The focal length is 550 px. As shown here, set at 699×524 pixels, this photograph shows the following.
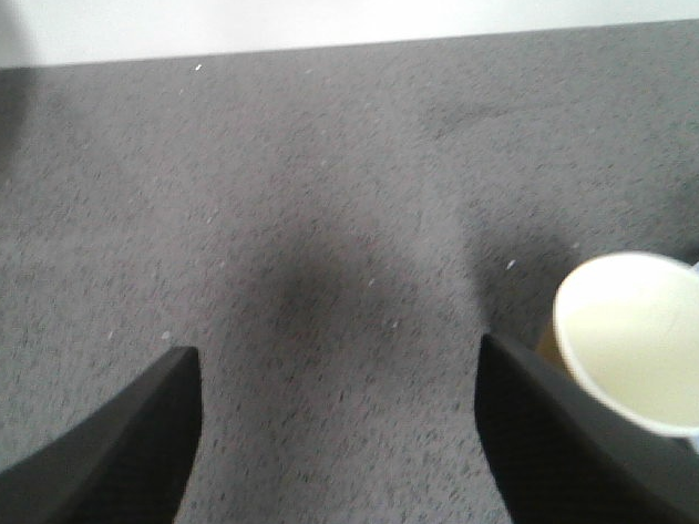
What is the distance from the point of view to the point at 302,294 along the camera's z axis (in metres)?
0.413

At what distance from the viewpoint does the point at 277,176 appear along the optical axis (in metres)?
0.470

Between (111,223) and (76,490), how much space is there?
1.376ft

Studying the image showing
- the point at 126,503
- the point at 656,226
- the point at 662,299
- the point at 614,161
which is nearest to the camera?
the point at 126,503

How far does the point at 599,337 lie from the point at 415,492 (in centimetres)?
14.2

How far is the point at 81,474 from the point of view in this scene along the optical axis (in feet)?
0.233

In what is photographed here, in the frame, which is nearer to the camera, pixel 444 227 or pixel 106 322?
pixel 106 322

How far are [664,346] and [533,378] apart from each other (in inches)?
9.57

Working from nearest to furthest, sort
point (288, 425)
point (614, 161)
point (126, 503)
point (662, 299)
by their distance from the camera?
point (126, 503), point (662, 299), point (288, 425), point (614, 161)

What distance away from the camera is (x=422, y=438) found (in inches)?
14.17

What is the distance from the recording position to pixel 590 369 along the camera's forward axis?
0.297 metres

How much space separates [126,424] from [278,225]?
365 mm

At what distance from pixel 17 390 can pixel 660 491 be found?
41.6cm

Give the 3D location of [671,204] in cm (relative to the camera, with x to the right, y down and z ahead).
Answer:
(25.7, -4.6, 44.7)

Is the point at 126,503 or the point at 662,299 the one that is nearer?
the point at 126,503

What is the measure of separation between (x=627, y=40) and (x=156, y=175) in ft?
1.554

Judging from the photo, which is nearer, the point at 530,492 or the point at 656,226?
the point at 530,492

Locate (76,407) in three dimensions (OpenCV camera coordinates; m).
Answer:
(-0.184, 0.098, 0.374)

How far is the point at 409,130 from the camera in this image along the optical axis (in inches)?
19.48

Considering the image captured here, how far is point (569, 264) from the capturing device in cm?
42.2

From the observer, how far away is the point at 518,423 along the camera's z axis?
9.6 cm

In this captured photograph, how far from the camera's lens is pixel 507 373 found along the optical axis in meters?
0.101

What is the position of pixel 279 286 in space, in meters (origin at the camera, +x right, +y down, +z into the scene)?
(-0.053, 0.019, 0.416)
